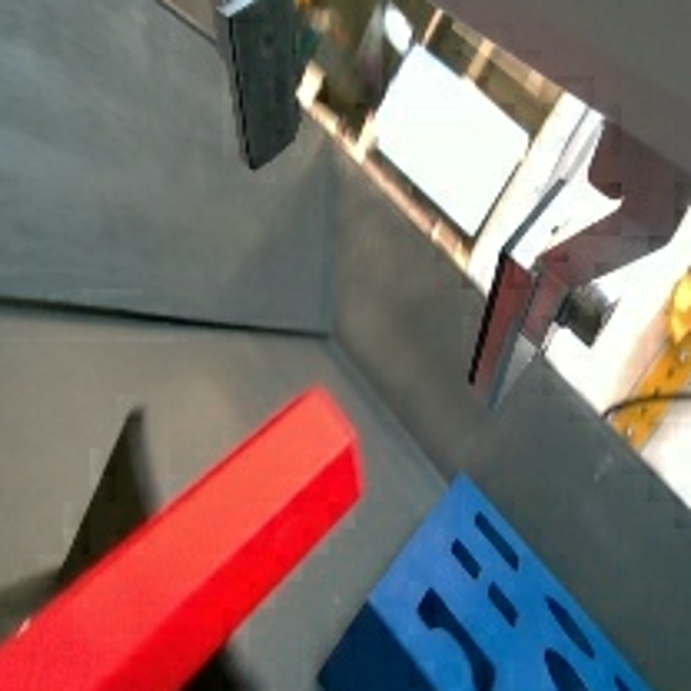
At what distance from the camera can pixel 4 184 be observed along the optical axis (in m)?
0.315

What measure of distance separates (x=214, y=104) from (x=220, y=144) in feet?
0.093

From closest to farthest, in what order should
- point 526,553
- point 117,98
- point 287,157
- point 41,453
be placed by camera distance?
point 41,453 → point 117,98 → point 526,553 → point 287,157

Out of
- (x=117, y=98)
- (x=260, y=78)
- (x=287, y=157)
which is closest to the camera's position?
(x=260, y=78)

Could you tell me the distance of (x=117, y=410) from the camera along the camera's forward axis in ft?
1.049

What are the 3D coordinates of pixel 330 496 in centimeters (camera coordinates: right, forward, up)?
(-0.5, 18.7, -4.1)

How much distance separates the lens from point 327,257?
2.120 feet

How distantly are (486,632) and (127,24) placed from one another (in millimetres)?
423

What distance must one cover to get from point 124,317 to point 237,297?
125 mm

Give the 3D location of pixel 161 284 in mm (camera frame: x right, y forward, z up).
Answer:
(-148, 414, 37)

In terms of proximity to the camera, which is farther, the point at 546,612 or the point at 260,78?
the point at 546,612

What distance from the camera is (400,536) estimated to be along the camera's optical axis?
435 millimetres

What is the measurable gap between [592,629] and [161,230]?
429mm

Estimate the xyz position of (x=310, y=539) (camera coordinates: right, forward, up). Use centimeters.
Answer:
(-1.2, 18.4, -5.2)

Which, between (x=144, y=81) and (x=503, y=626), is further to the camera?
(x=144, y=81)

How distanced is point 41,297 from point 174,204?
0.133 meters

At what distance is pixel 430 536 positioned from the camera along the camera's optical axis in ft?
1.152

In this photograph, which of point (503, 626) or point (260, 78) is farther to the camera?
point (503, 626)

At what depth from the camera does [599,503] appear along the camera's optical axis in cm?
51.6

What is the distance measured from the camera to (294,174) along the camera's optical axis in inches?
23.42

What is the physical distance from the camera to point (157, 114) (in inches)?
16.73

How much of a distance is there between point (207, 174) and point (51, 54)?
0.148 metres

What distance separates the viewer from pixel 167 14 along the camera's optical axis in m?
0.446
